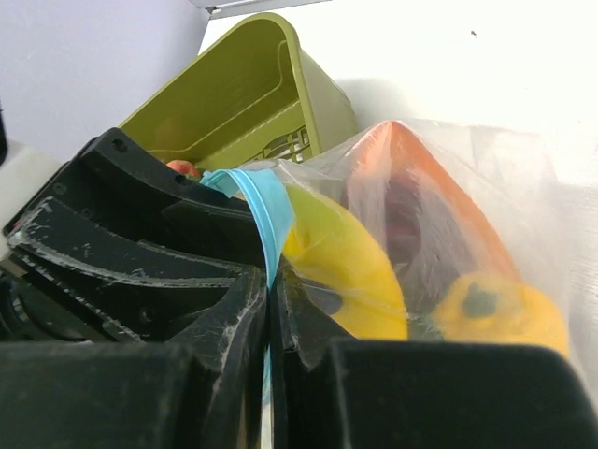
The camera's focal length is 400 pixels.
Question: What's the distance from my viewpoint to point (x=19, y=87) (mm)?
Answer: About 583 mm

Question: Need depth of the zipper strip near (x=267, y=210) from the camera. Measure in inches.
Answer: About 5.2 in

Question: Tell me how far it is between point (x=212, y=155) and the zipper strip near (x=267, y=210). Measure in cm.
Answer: About 53.8 cm

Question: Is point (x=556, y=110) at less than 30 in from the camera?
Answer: Yes

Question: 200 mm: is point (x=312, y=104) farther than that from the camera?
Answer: Yes

